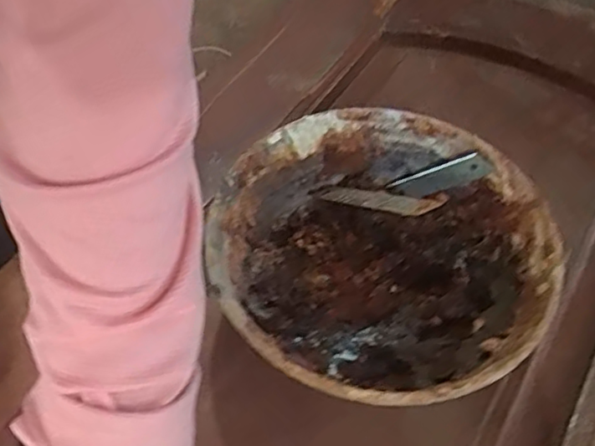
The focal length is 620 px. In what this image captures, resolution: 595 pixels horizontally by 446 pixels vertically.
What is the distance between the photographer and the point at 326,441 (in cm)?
38.5

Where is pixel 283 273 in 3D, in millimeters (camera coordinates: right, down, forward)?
(-10, 34, 425)

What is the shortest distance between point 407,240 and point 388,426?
0.126 m

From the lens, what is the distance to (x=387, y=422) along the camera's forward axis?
393mm

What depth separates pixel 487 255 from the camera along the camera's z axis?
0.423 m

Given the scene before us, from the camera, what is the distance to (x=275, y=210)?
0.455 metres

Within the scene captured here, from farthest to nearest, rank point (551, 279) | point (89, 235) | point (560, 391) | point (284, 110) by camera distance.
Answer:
point (284, 110) → point (560, 391) → point (551, 279) → point (89, 235)

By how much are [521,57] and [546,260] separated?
11.63 inches

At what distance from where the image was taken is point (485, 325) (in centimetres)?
40.1

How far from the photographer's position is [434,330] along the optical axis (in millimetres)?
393

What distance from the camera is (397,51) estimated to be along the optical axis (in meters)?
0.616

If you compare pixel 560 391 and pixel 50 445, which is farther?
pixel 560 391

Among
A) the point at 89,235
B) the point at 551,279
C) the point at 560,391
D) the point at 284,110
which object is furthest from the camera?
the point at 284,110

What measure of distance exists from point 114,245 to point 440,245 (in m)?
0.255

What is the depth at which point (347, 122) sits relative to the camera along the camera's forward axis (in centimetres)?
45.0

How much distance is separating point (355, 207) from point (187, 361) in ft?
0.657

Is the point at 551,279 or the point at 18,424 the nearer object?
the point at 18,424

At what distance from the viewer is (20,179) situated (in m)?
0.259

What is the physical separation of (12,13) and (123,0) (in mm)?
45

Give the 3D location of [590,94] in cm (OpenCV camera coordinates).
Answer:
(27.2, -12.0, 58.4)

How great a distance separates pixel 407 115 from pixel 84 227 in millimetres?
267

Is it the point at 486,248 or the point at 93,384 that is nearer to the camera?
the point at 93,384

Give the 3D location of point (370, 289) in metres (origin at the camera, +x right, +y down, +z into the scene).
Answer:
(0.050, 0.046, 0.429)
